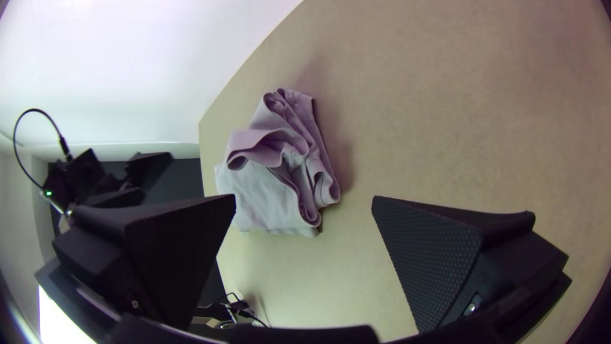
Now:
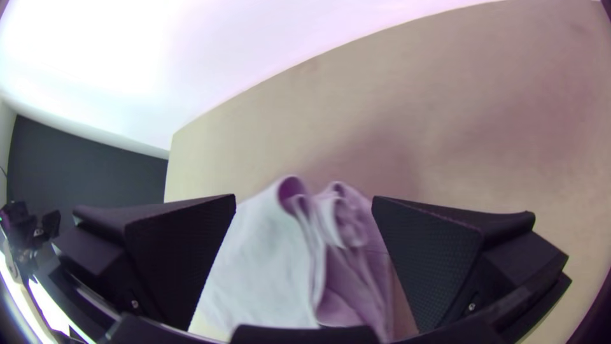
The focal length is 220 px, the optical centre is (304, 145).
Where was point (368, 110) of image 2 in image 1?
[297, 50]
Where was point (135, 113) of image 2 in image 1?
[165, 114]
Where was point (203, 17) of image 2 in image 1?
[201, 31]
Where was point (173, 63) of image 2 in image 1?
[189, 64]
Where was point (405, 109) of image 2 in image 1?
[311, 42]
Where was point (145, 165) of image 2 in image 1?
[180, 167]
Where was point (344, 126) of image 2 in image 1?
[288, 62]
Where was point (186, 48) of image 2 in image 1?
[195, 51]
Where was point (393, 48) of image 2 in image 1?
[303, 13]
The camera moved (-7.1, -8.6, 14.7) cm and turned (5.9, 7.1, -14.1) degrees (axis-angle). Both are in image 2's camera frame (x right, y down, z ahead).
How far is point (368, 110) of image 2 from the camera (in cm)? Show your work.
Match in image 1: (297, 50)
Lens distortion: too large to triangulate
Depth by eye ≈ 17.4 cm
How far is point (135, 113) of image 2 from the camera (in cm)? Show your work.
Match in image 1: (165, 114)
Lens distortion: too large to triangulate
Depth by eye ≈ 48.3 cm
